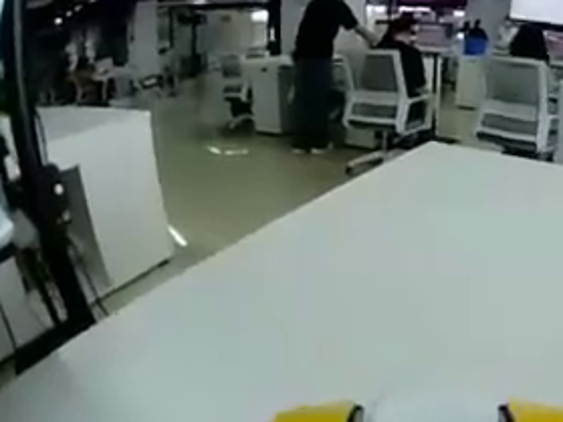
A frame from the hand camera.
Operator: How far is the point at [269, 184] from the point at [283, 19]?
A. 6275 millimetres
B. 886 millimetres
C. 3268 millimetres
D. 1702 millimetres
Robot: C. 3268 millimetres
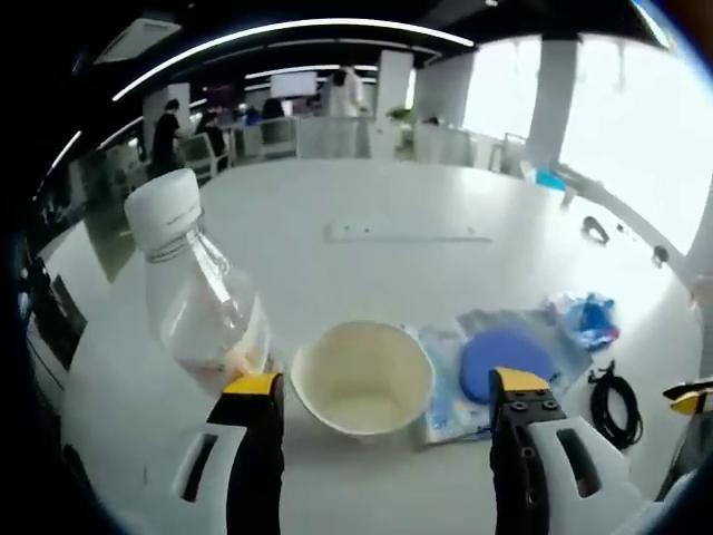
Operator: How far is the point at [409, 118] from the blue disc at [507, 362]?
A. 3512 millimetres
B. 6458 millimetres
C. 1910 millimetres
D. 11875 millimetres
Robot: A. 3512 millimetres
